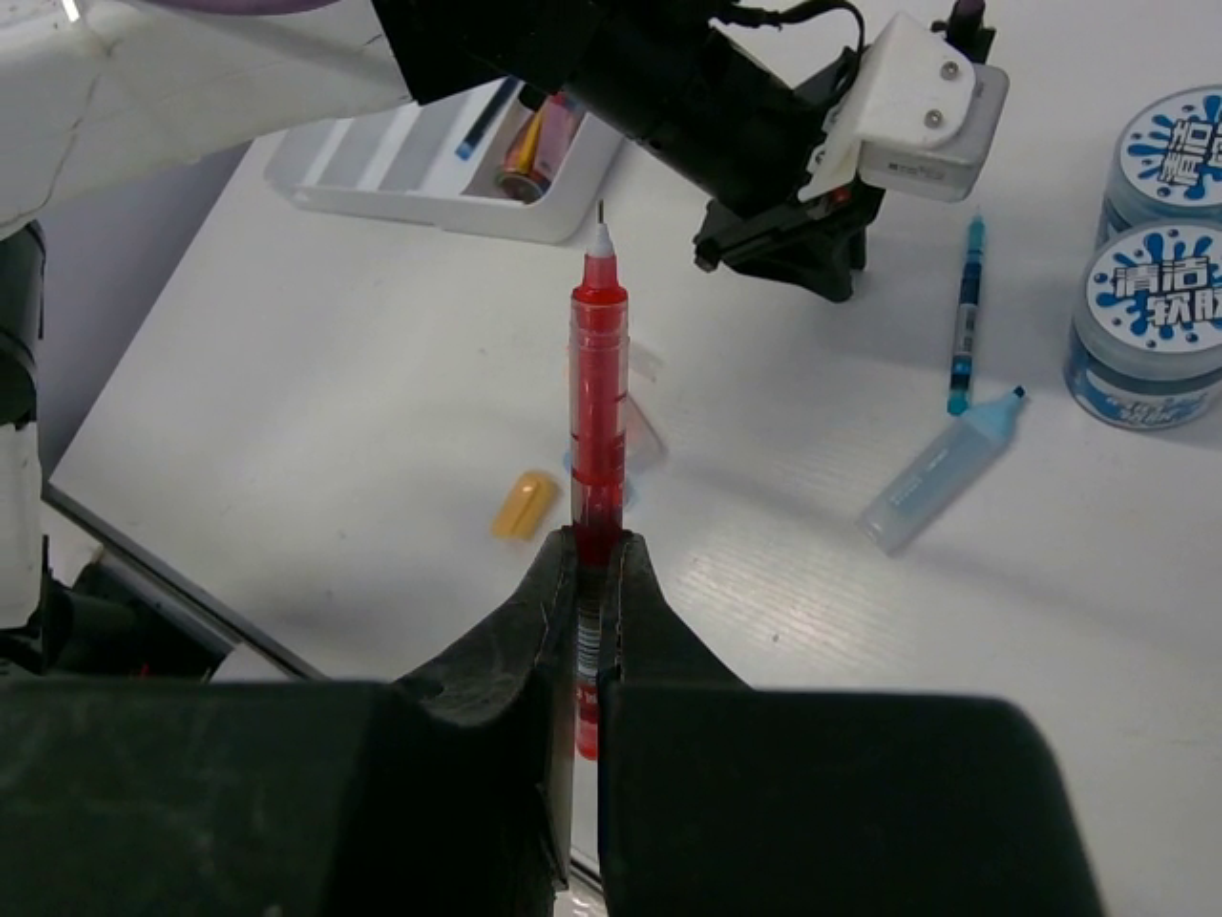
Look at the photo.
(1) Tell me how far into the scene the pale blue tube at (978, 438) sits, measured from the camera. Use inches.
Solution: 14.0 inches.
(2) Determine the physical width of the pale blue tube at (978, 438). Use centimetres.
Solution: 2.4 centimetres.
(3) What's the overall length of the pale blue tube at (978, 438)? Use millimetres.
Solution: 102 millimetres.
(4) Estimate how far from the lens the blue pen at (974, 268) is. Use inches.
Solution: 15.3 inches.
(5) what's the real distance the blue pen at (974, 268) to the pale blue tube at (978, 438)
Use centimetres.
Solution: 9.6 centimetres.
